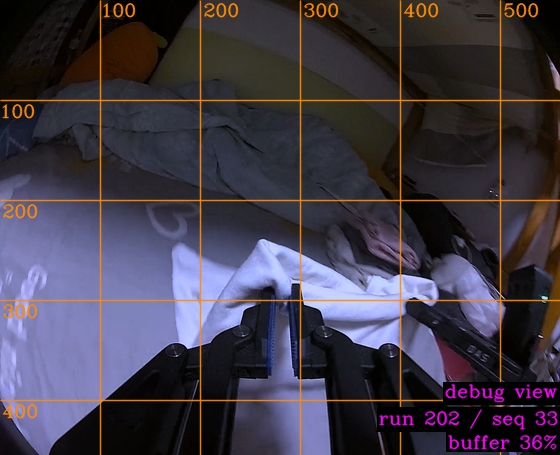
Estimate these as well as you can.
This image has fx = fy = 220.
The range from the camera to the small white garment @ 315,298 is 13.1 cm.
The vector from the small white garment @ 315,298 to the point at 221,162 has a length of 48.6 cm.
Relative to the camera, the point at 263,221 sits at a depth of 50.9 cm.
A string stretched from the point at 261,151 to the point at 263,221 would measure 29.7 cm.
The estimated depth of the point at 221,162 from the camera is 52.6 cm.
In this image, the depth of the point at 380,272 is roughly 43.4 cm.
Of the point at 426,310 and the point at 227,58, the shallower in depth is the point at 426,310.
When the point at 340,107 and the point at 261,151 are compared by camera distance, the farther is the point at 340,107.
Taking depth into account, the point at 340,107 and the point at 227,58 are 64.2 cm apart.
